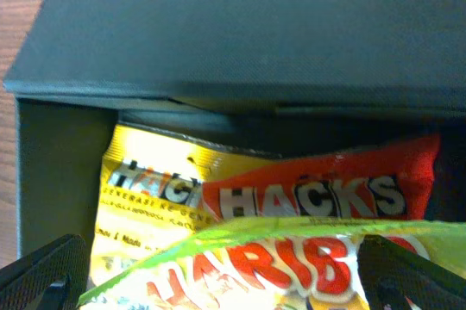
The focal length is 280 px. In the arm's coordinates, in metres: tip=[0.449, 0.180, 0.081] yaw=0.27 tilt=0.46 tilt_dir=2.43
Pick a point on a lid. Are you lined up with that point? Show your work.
Lid: pixel (372, 54)
Where the gripper would land: (244, 220)
Error right in the picture ~ 0.048 m
Error up in the picture ~ 0.068 m
Picture right, in the arm's axes = (cos(yaw), sin(yaw)) = (cos(0.27), sin(0.27)) = (0.964, 0.267)
Picture up, in the arm's axes = (-sin(yaw), cos(yaw)) = (-0.267, 0.964)
Move = error right * picture right + error up * picture up = 0.048 * (0.964, 0.267) + 0.068 * (-0.267, 0.964) = (0.028, 0.078) m
New position = tip + move = (0.449, 0.180) + (0.028, 0.078) = (0.477, 0.258) m
Distance to move = sqrt(0.028**2 + 0.078**2) = 0.083 m
Lined up (within 0.02 m)? 0.083 >= 0.02, so no
